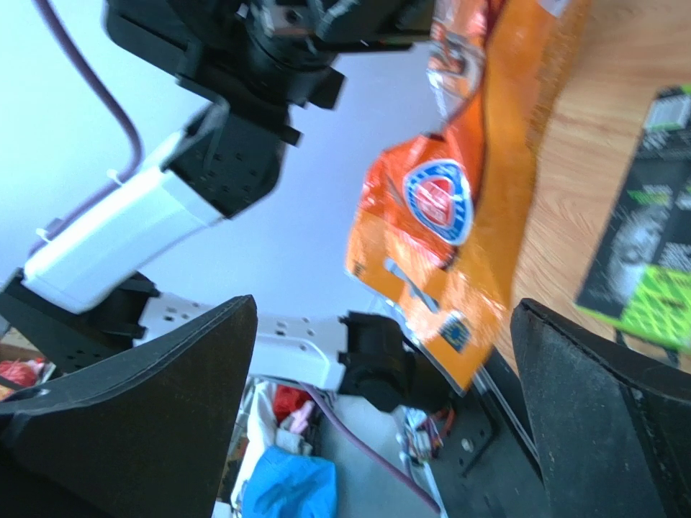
Roughly how far is pixel (29, 301) from pixel (348, 346) in the actual scene?
=> Roughly 27.5 centimeters.
How far from the camera would you say pixel (348, 346) is?
=> Roughly 48.0 centimeters.
Pixel (610, 130) closer than 20 centimeters to the lens?
=> No.
Of the two, pixel (29, 301) and pixel (209, 451), which is closest to the camera?
=> Pixel (209, 451).
what depth is pixel (517, 229) at
=> Roughly 11.9 centimeters.
Need depth of pixel (476, 465) from the camera.
=> Roughly 45.2 centimeters.
How far do you reckon pixel (610, 130) is from pixel (621, 54)?
=> Roughly 9.4 centimeters.
